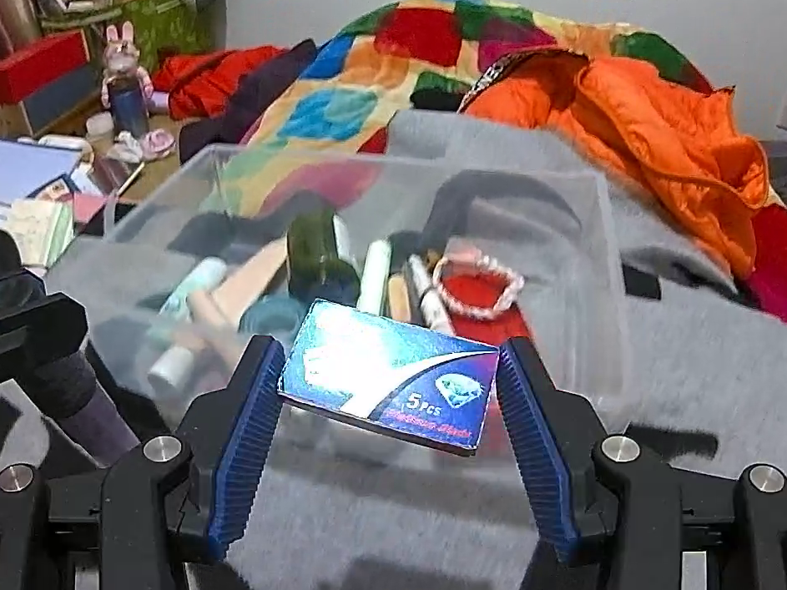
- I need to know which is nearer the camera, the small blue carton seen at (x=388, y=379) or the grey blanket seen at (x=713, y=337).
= small blue carton
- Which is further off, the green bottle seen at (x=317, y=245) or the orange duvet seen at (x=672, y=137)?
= orange duvet
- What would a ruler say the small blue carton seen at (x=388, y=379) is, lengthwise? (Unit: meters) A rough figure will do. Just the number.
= 0.05
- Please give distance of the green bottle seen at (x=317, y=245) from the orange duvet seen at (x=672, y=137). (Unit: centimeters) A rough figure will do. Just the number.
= 39
